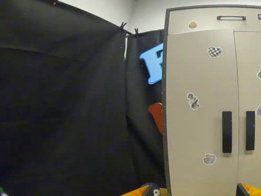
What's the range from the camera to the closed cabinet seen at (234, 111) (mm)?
412
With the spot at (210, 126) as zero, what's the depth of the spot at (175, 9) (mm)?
147
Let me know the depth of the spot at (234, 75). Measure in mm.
421
